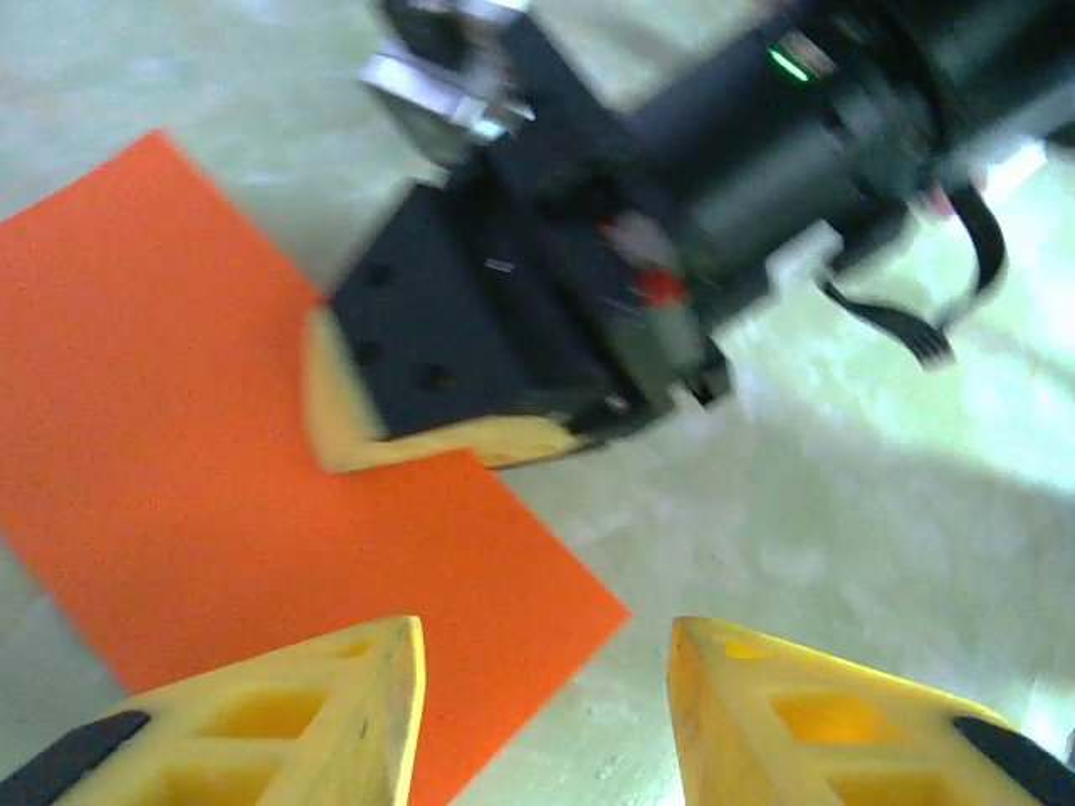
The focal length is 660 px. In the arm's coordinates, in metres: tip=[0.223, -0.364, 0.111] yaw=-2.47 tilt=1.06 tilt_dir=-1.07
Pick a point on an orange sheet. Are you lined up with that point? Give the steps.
Orange sheet: at (170, 507)
Going straight down, the gripper lands at: (451, 678)
Gap right in the picture ≈ -0.076 m
Gap up in the picture ≈ 0.039 m
Picture right, in the arm's axes = (cos(yaw), sin(yaw)) = (cos(-2.47), sin(-2.47)) = (-0.783, -0.622)
Picture up, in the arm's axes = (-sin(yaw), cos(yaw)) = (0.622, -0.783)
Move = gap right * picture right + gap up * picture up = -0.076 * (-0.783, -0.622) + 0.039 * (0.622, -0.783) = (0.084, 0.017) m
New position = tip + move = (0.223, -0.364) + (0.084, 0.017) = (0.307, -0.347) m
Distance to move = sqrt(0.084^2 + 0.017^2) = 0.086 m
Lined up (within 0.02 m)? 0.086 >= 0.02, so no
